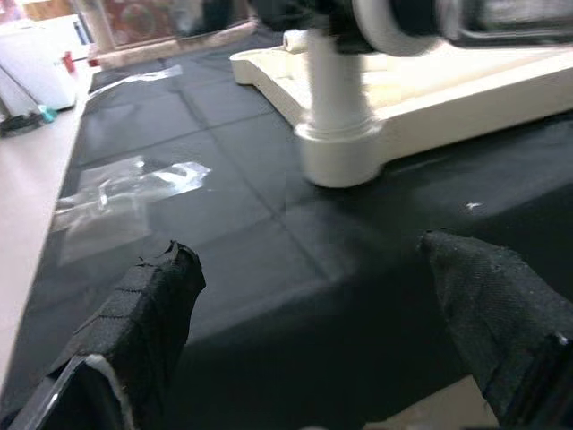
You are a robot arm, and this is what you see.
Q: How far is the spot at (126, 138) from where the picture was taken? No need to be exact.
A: Along the camera's viewing axis, the spot at (126, 138) is 411mm out.
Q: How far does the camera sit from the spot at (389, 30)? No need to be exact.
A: The distance between the lens and the spot at (389, 30) is 156mm.
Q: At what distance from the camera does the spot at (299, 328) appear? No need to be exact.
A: The range from the camera to the spot at (299, 328) is 174mm.
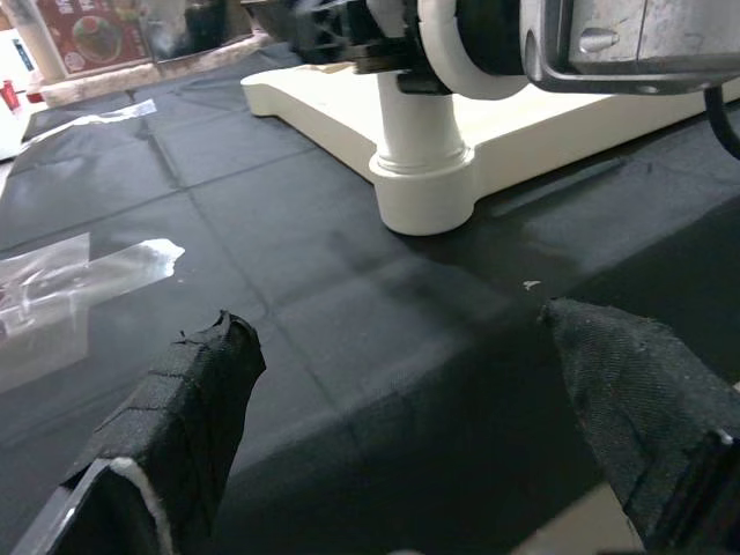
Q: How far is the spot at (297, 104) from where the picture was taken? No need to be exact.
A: Along the camera's viewing axis, the spot at (297, 104) is 407mm out.
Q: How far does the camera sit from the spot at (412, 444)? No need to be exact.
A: The distance between the lens and the spot at (412, 444) is 169mm.
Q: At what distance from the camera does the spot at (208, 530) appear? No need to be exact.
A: The range from the camera to the spot at (208, 530) is 77mm.
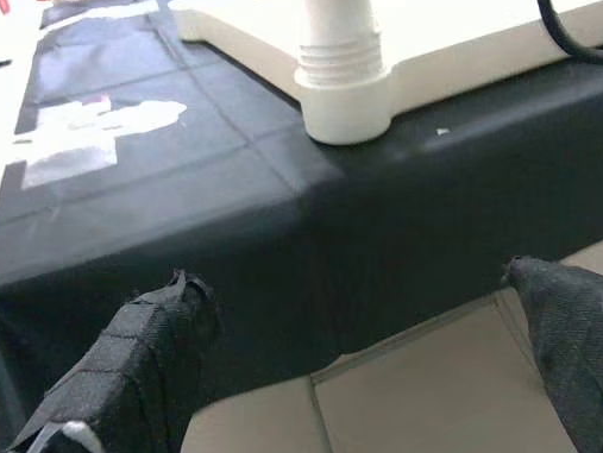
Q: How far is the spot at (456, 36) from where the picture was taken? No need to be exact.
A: Along the camera's viewing axis, the spot at (456, 36) is 297mm out.
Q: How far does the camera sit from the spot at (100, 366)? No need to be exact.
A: The distance between the lens and the spot at (100, 366) is 70mm.
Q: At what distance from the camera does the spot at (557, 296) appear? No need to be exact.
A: The range from the camera to the spot at (557, 296) is 84mm.
